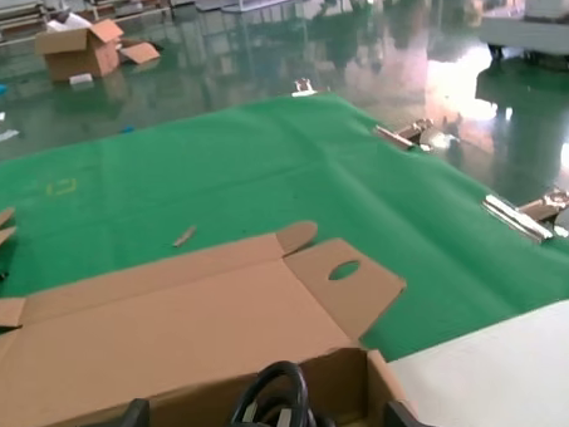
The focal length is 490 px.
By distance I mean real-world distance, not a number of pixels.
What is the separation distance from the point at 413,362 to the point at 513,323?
0.08 m

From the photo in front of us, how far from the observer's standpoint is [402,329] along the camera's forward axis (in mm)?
356

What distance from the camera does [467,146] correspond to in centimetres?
228.9

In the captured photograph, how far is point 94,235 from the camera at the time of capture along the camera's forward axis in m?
0.52

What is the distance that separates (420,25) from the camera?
424.9 cm

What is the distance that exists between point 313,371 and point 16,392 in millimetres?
183

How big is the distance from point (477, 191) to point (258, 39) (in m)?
4.23

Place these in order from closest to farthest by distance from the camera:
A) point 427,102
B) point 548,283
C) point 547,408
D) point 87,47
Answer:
point 547,408, point 548,283, point 427,102, point 87,47

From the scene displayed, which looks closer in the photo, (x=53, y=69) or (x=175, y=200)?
(x=175, y=200)

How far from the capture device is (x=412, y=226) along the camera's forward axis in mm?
467

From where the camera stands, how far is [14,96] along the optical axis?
3859mm

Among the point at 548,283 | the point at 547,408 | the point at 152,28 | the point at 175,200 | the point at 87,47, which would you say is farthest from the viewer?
the point at 152,28

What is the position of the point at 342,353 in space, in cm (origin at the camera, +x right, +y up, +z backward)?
(3.2, -7.8, -27.7)

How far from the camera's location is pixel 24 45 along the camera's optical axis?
5.46m

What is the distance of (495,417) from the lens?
0.28 m

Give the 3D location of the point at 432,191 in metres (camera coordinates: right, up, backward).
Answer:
(0.149, 0.022, -0.515)

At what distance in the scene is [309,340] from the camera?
0.29 m

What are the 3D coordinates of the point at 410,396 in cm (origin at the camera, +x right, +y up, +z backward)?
(7.5, -11.0, -30.1)

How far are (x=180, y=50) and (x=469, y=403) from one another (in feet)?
15.13

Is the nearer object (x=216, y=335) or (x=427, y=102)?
(x=216, y=335)

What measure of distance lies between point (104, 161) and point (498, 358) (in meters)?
0.57

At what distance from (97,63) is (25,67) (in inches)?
50.46

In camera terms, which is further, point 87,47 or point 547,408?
point 87,47
